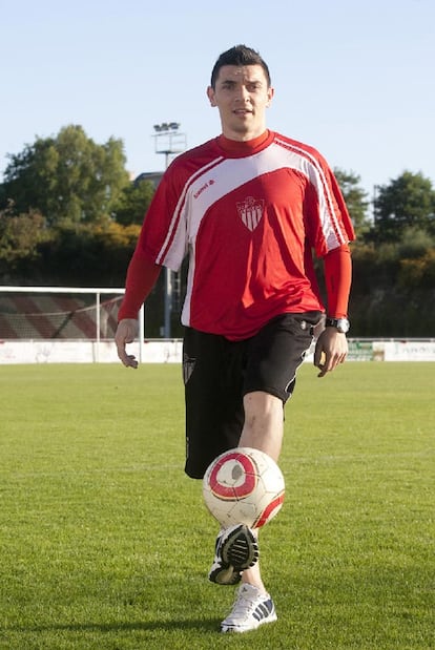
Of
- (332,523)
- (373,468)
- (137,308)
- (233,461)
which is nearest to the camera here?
(233,461)

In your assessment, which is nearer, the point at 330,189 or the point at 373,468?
the point at 330,189

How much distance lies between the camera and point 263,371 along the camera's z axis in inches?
179

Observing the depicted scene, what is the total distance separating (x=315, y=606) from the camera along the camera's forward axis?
4766 millimetres

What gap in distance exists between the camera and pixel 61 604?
486 centimetres

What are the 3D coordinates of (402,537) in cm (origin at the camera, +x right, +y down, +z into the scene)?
(109, 125, 655)

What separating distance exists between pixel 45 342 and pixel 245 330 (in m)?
35.7

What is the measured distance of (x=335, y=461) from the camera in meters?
10.7

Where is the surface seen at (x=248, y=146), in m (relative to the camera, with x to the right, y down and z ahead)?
(0.14, -0.79, 4.94)

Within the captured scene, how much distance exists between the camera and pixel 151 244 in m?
5.09

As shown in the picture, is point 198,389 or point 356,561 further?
point 356,561

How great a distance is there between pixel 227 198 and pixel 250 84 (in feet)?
1.65

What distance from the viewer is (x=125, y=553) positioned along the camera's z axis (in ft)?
20.0

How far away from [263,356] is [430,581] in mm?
1526

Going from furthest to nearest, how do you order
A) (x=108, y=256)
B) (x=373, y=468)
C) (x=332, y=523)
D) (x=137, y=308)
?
(x=108, y=256), (x=373, y=468), (x=332, y=523), (x=137, y=308)

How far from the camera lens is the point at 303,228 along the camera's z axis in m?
4.83

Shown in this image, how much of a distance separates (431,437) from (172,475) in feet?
14.7

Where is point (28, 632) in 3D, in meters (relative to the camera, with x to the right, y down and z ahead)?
(-0.74, 1.21, 4.37)

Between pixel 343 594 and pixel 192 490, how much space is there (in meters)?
3.80

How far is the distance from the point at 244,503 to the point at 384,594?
1.14 meters

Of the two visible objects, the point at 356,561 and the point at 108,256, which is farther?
the point at 108,256

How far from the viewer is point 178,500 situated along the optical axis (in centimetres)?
819

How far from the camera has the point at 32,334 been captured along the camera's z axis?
52812mm
